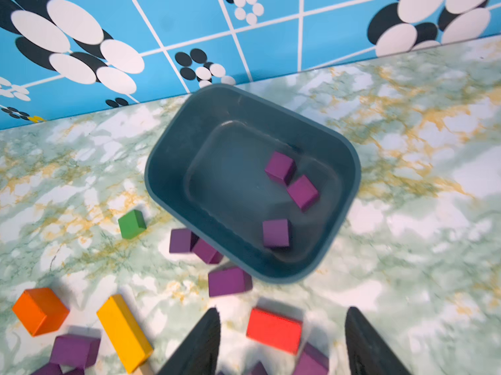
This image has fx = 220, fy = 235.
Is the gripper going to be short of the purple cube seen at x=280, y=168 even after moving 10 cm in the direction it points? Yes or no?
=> Yes
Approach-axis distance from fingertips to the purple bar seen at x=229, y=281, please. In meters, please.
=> 0.130 m
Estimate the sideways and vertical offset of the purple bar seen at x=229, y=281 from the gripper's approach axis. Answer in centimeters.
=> 5.7 cm to the left, then 11.8 cm down
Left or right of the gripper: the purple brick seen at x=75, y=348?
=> Left
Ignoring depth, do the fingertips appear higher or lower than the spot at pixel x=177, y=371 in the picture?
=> Higher
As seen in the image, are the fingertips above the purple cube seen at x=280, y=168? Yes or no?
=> No
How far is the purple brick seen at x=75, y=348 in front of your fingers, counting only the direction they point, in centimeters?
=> 10.5 cm
